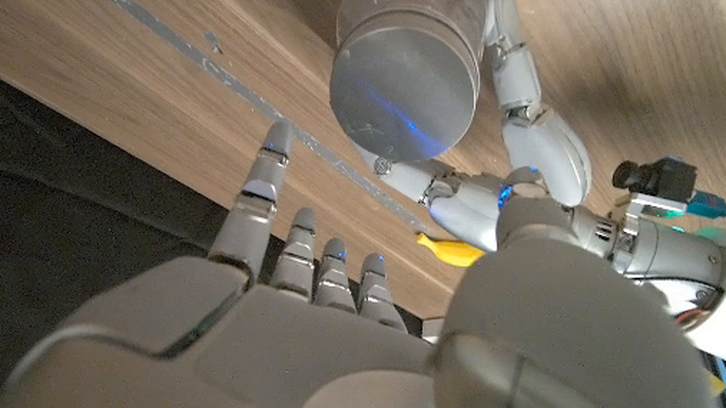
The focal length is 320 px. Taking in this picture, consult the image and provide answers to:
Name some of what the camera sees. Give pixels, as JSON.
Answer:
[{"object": "lid", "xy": [410, 80]}]

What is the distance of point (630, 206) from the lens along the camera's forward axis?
0.786 ft

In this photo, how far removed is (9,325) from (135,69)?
31.9 cm

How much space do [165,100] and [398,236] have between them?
0.366 meters

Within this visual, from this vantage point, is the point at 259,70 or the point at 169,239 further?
the point at 169,239

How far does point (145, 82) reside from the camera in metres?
0.381

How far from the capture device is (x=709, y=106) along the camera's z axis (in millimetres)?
275

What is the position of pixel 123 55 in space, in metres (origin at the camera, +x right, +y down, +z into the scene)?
(-0.258, -0.147, 0.359)

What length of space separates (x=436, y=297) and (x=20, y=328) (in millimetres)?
651

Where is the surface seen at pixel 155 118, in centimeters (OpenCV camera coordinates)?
(-26.9, -10.1, 42.4)

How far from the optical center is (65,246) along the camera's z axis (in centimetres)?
42.1

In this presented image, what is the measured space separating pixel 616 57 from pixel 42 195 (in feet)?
2.142

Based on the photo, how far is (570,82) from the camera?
0.283 m

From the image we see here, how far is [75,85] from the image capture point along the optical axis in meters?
0.405

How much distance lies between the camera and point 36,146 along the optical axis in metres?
0.435

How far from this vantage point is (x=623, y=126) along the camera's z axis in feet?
0.995

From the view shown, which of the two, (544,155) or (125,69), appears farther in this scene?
(125,69)

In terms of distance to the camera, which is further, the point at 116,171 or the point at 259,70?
the point at 116,171
